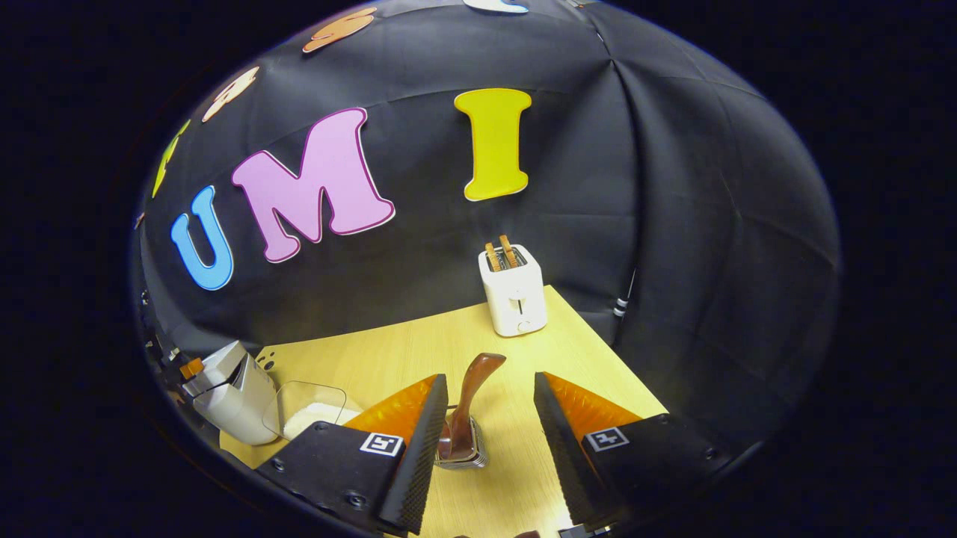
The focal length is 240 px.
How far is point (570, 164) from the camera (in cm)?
48.6
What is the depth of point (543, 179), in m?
0.514
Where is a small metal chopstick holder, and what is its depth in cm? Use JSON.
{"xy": [462, 452], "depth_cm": 19.8}
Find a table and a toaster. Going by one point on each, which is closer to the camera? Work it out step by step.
Table: at (419, 351), depth ≈ 52.4 cm
Toaster: at (514, 291), depth ≈ 44.8 cm
Compare the depths: 44.8 < 52.4
Answer: toaster
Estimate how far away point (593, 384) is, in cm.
33.2
